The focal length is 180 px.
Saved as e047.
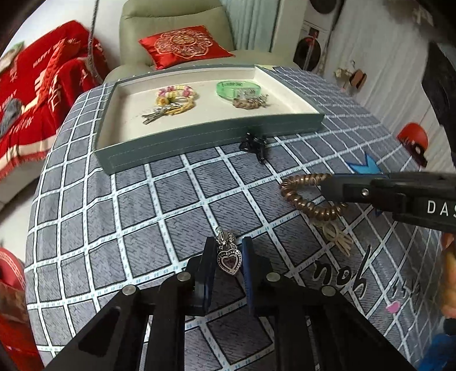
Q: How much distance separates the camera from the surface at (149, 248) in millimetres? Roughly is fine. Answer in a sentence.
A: The photo places the surface at (149, 248) at a depth of 123 mm.
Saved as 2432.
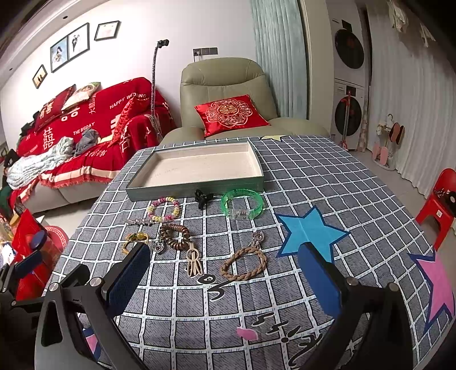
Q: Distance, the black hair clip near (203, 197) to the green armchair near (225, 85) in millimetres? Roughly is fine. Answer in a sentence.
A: In the real scene, the black hair clip near (203, 197) and the green armchair near (225, 85) are separated by 1284 mm, point to point.
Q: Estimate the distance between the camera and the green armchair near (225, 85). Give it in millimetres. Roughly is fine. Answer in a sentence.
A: The distance between the lens and the green armchair near (225, 85) is 1241 mm.
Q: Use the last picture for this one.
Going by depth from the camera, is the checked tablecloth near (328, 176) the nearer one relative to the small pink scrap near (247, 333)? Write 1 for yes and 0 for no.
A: 0
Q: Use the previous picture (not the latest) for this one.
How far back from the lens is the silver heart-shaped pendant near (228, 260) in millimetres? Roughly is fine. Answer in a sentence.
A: The distance between the lens and the silver heart-shaped pendant near (228, 260) is 123 mm.
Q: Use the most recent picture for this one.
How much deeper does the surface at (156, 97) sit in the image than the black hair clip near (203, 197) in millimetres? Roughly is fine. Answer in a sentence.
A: Behind the black hair clip near (203, 197), at a greater camera distance, sits the surface at (156, 97), by 1097 mm.
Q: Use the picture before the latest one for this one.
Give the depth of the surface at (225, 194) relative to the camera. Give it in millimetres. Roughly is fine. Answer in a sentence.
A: The camera depth at the surface at (225, 194) is 160 mm.
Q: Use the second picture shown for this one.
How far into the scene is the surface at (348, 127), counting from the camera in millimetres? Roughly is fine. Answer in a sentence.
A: In camera coordinates, the surface at (348, 127) has a depth of 1551 mm.
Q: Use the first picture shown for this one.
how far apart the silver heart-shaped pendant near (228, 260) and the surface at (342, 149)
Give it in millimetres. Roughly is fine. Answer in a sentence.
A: distance from the silver heart-shaped pendant near (228, 260) to the surface at (342, 149) is roughly 231 mm
